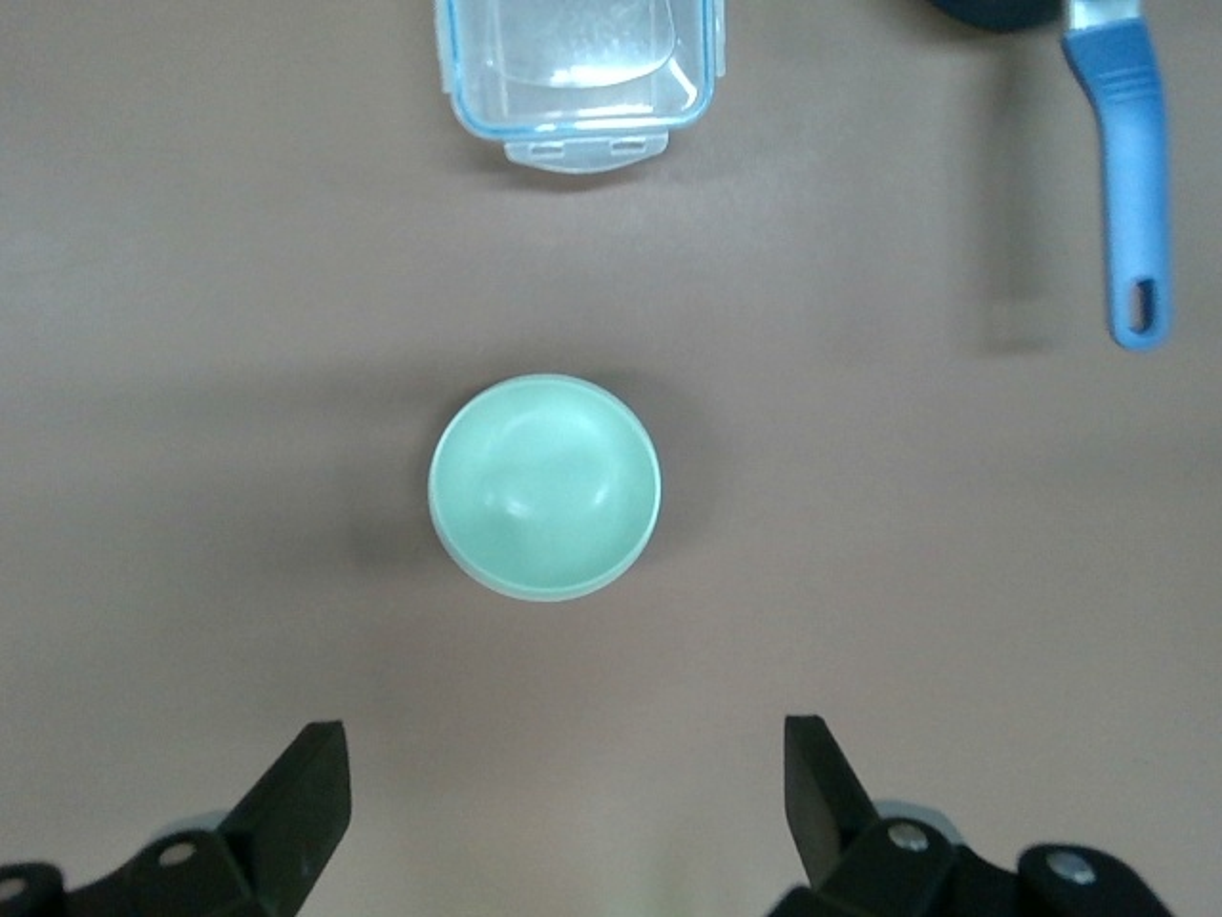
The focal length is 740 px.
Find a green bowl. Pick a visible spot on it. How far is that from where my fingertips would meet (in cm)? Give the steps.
Where the fingertips would meet: at (567, 730), depth ≈ 16.4 cm
Green bowl: at (545, 476), depth ≈ 46.7 cm
Ahead = object depth - fingertip depth = 46.7 - 16.4 = 30.3 cm
Right of the fingertips ≈ -3.4 cm
Down from the fingertips ≈ -5.0 cm
Distance = sqrt(ahead^2 + right^2 + down^2) = sqrt(30.3^2 + (-3.4)^2 + (-5.0)^2) = 30.9 cm
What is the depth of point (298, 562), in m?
0.488
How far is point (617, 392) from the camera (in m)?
0.470
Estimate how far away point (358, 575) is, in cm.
49.2
